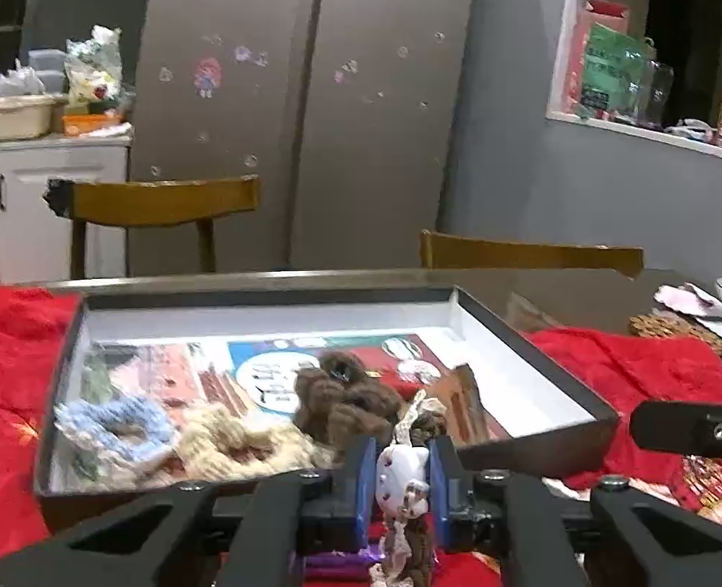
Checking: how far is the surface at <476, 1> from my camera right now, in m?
1.596 meters.
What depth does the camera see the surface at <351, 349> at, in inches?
16.6 inches.
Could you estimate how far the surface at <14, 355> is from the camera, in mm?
354 millimeters.
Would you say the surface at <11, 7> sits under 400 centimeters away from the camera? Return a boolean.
True
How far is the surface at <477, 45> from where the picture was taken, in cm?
160.7 centimeters.
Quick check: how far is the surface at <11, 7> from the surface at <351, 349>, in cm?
220.4 centimeters.
